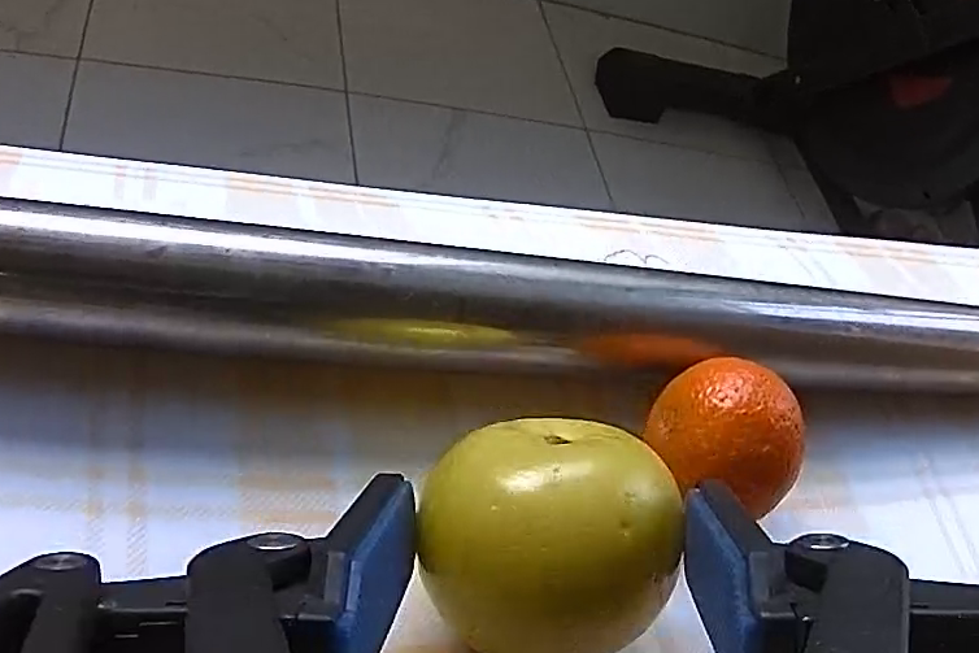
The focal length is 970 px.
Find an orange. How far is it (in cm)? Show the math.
Position in the image: (727, 434)
Opposite edges: (653, 401), (804, 458)
Apparent size = sqrt((804 - 653)^2 + (458 - 401)^2) = 161 px
True size: about 3.4 cm
Distance = focal length * true size / apparent size = 970 * 3.4 / 161 = 20.5 cm
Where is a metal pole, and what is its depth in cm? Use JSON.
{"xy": [301, 286], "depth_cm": 18.9}
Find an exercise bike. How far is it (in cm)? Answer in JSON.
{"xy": [952, 14], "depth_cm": 96.1}
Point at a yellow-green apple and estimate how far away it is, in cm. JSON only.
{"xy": [548, 539], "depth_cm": 14.0}
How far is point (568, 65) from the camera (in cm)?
125.1
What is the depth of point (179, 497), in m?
0.17
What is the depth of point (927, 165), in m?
1.02
